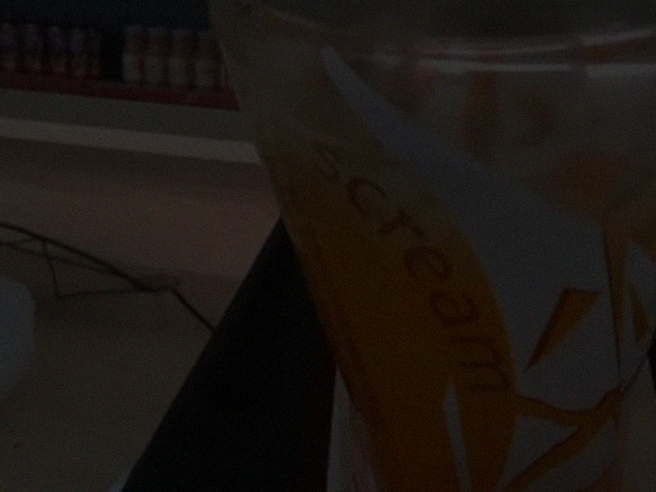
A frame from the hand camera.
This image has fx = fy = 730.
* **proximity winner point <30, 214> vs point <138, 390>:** Point <138, 390>.
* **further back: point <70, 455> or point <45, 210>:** Point <45, 210>.
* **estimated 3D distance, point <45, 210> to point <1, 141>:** 8.4 cm.
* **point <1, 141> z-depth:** 81.8 cm.
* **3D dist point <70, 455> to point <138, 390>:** 8.1 cm.
